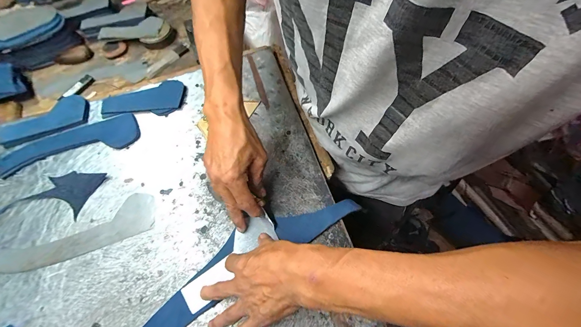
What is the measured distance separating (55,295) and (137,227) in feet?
0.413

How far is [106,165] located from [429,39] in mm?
486

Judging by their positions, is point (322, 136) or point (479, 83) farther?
point (322, 136)

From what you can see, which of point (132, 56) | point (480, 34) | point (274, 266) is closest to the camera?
point (480, 34)

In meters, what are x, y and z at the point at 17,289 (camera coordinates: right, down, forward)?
(-0.373, 0.171, 0.351)

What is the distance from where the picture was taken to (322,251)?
0.777ft

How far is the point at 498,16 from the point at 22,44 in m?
0.788

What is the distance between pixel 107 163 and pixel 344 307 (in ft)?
1.423

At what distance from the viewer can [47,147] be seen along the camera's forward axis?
45.3 cm

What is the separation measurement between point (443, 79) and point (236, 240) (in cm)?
31.4

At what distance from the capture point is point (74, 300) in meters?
0.343

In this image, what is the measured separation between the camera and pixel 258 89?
1.581ft

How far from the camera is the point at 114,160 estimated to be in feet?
1.438

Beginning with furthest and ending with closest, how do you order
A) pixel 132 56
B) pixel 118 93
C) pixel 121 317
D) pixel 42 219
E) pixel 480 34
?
1. pixel 132 56
2. pixel 118 93
3. pixel 42 219
4. pixel 121 317
5. pixel 480 34

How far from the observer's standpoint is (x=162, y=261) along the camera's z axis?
14.24 inches

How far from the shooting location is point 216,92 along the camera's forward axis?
31.9 centimetres

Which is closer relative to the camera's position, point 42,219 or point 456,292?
point 456,292

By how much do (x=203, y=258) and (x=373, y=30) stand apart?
0.344 meters

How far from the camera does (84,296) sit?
34.5cm

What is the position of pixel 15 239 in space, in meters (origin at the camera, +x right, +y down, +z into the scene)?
(-0.409, 0.113, 0.383)

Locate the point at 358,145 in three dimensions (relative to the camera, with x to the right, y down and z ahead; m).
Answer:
(0.086, -0.022, 0.324)

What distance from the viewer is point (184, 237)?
37.8cm

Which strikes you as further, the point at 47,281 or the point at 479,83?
the point at 47,281
